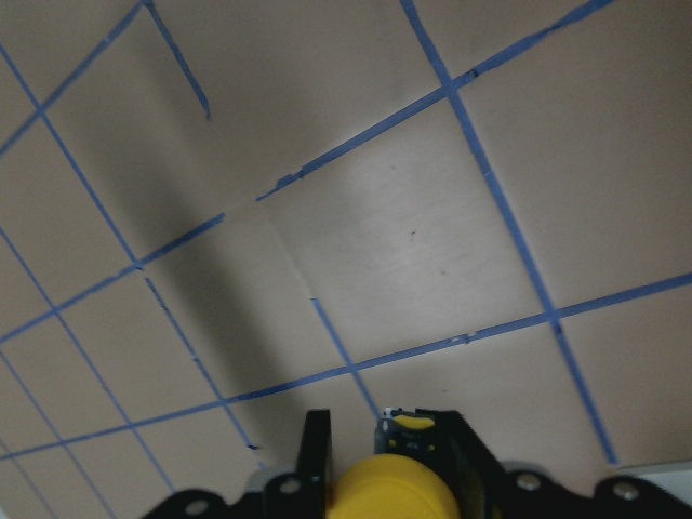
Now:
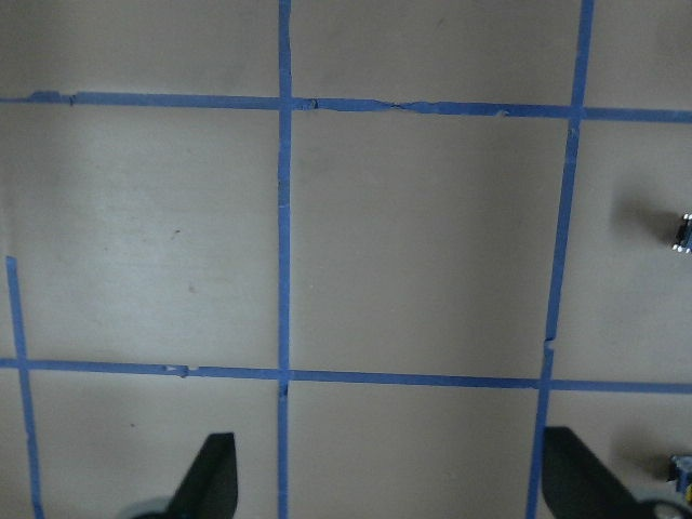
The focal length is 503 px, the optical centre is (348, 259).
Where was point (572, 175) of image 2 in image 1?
out of view
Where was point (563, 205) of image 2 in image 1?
out of view
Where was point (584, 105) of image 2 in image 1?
out of view
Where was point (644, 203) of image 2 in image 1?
out of view
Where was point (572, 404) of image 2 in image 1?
out of view
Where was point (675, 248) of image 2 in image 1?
out of view
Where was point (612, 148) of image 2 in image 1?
out of view
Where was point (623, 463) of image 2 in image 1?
out of view
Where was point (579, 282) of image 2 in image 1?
out of view
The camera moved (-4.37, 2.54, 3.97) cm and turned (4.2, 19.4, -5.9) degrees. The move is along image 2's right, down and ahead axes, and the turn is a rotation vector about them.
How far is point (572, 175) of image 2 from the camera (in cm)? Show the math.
In image 1: out of view, so can't triangulate
Estimated depth ≈ 42.0 cm
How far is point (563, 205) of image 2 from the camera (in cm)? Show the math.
In image 1: out of view, so can't triangulate
Estimated depth ≈ 42.6 cm
